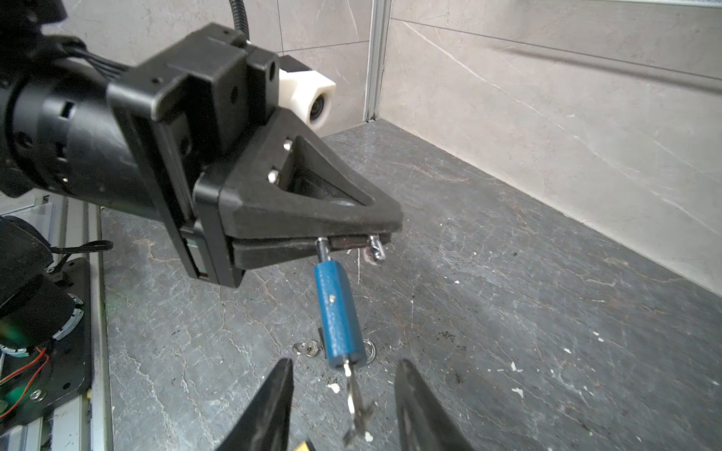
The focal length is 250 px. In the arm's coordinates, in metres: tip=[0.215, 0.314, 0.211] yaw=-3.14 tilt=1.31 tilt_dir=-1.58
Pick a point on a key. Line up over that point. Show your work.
Key: at (354, 394)
Spot straight below the gripper: (342, 369)
Error right in the image ≈ 0.004 m
Error up in the image ≈ -0.010 m
Image right, in the arm's axes = (cos(yaw), sin(yaw)) = (cos(-3.14), sin(-3.14)) = (-1.000, -0.002)
Image up, in the arm's axes = (-sin(yaw), cos(yaw)) = (0.002, -1.000)
Move = error right · image right + error up · image up = 0.004 · (-1.000, -0.002) + (-0.010) · (0.002, -1.000) = (-0.004, 0.010) m
New position = tip + move = (0.215, 0.314) + (-0.004, 0.010) = (0.211, 0.324) m
Distance to move = √((-0.004)² + 0.010²) = 0.011 m
Lined up to begin with (within 0.02 m)? 0.011 < 0.02, so yes
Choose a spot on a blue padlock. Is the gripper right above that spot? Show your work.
Blue padlock: at (337, 316)
Spot straight below the gripper: (342, 369)
Error right in the image ≈ -0.002 m
Error up in the image ≈ 0.008 m
Image right, in the arm's axes = (cos(yaw), sin(yaw)) = (cos(-3.14), sin(-3.14)) = (-1.000, -0.002)
Image up, in the arm's axes = (-sin(yaw), cos(yaw)) = (0.002, -1.000)
Move = error right · image right + error up · image up = -0.002 · (-1.000, -0.002) + 0.008 · (0.002, -1.000) = (0.002, -0.008) m
New position = tip + move = (0.215, 0.314) + (0.002, -0.008) = (0.217, 0.306) m
Distance to move = √(0.002² + (-0.008)²) = 0.008 m
Lined up (within 0.02 m)? 0.008 < 0.02, so yes
